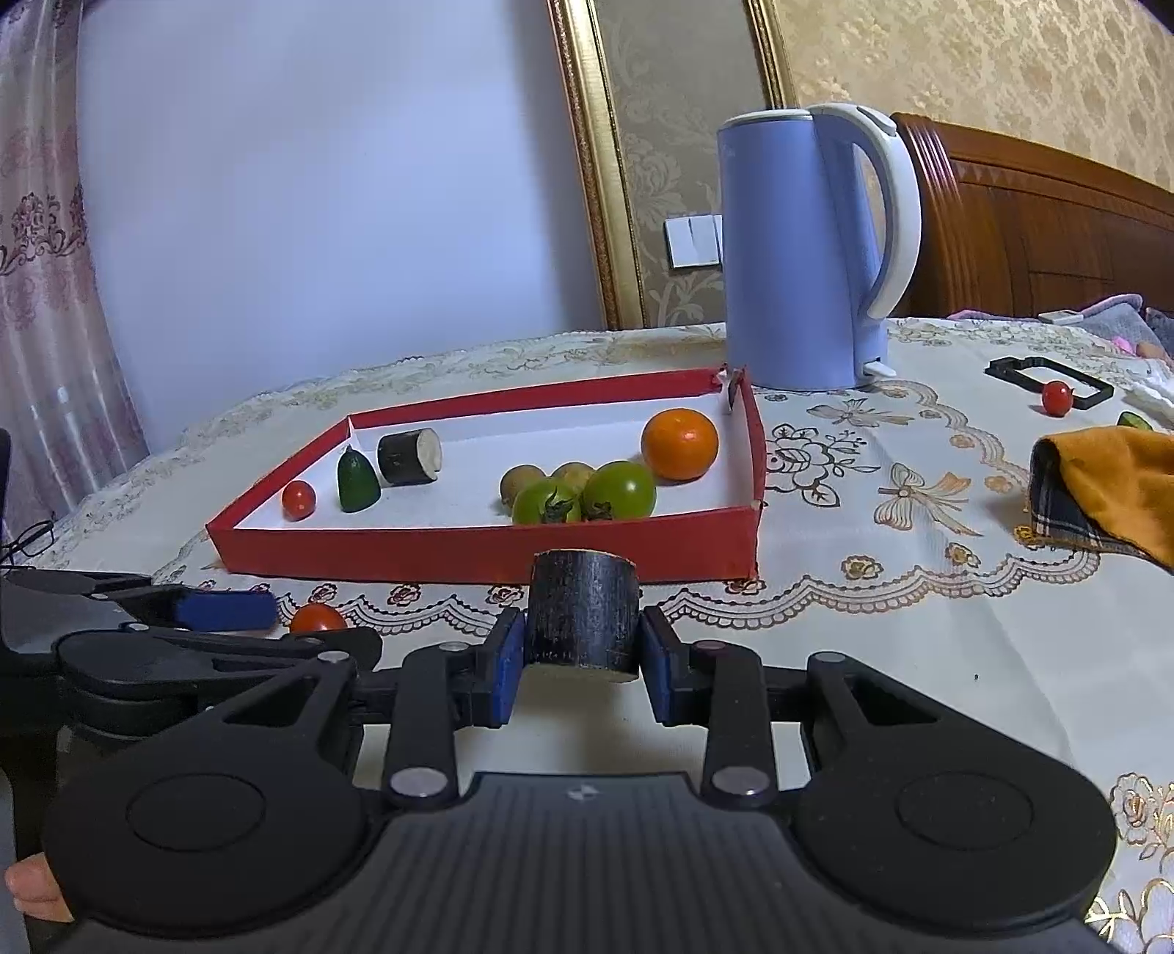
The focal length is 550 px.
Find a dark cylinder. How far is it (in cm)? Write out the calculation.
Position in the image: (585, 594)
Edges: (528, 603), (637, 615)
Apparent span = √((637 - 528)² + (615 - 603)²) = 110 px
Actual span ≈ 2.7 cm
Distance = focal length · actual span / apparent span = 550 · 2.7 / 110 = 13.5 cm
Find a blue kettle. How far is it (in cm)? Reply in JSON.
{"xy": [808, 293], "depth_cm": 38.0}
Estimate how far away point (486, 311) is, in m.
1.027
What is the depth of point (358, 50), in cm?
77.7
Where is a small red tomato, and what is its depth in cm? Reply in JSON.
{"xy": [299, 498], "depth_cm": 34.2}
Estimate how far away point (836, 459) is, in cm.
30.0
